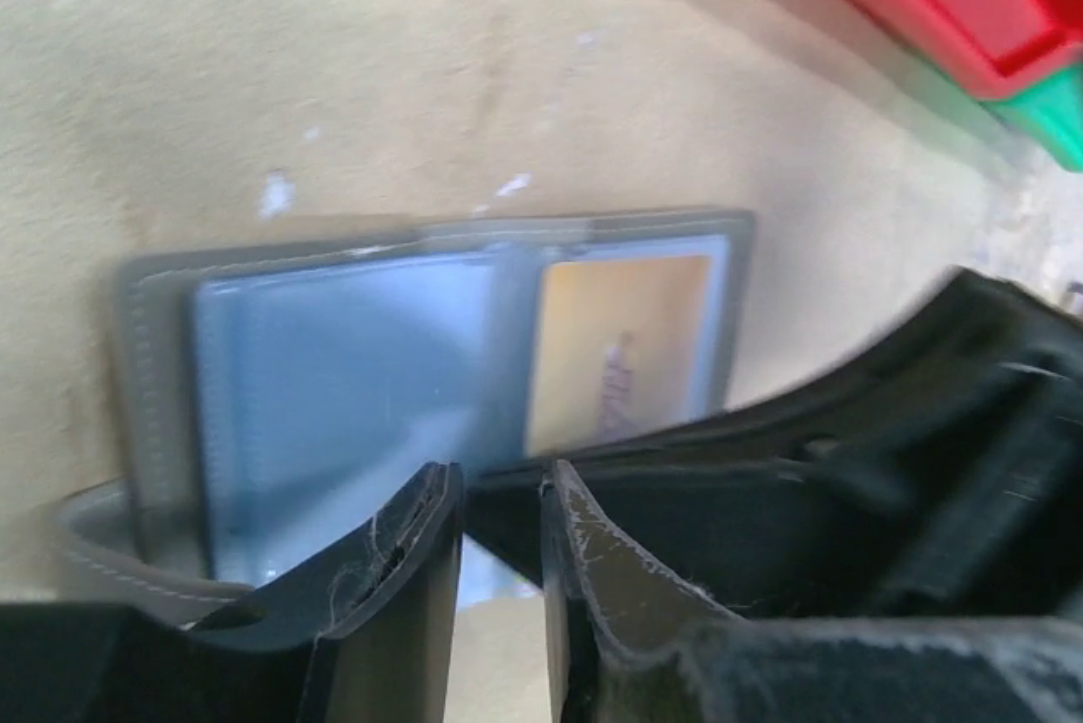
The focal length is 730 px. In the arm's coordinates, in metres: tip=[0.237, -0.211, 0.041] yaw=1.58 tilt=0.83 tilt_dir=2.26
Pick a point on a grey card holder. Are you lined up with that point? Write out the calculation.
Grey card holder: pixel (213, 305)
Where the gripper would land, going straight down: (437, 438)
Offset right in the picture ≈ -0.043 m
Offset up in the picture ≈ 0.038 m
Picture right, in the arm's axes = (cos(yaw), sin(yaw)) = (cos(1.58), sin(1.58)) = (-0.009, 1.000)
Picture up, in the arm's axes = (-sin(yaw), cos(yaw)) = (-1.000, -0.009)
Move = offset right × picture right + offset up × picture up = -0.043 × (-0.009, 1.000) + 0.038 × (-1.000, -0.009) = (-0.038, -0.043) m
Goal = tip + move = (0.237, -0.211) + (-0.038, -0.043) = (0.199, -0.254) m
Length of the move = √((-0.038)² + (-0.043)²) = 0.057 m
Lined up (within 0.02 m)? 0.057 ≥ 0.02, so no
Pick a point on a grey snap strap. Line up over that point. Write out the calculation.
Grey snap strap: pixel (104, 572)
Where the gripper would land, going straight down: (437, 438)
Offset right in the picture ≈ -0.068 m
Offset up in the picture ≈ -0.003 m
Picture right, in the arm's axes = (cos(yaw), sin(yaw)) = (cos(1.58), sin(1.58)) = (-0.009, 1.000)
Picture up, in the arm's axes = (-sin(yaw), cos(yaw)) = (-1.000, -0.009)
Move = offset right × picture right + offset up × picture up = -0.068 × (-0.009, 1.000) + (-0.003) × (-1.000, -0.009) = (0.004, -0.068) m
Goal = tip + move = (0.237, -0.211) + (0.004, -0.068) = (0.241, -0.279) m
Length of the move = √(0.004² + (-0.068)²) = 0.068 m
Lined up before moving (within 0.02 m)? 0.068 ≥ 0.02, so no
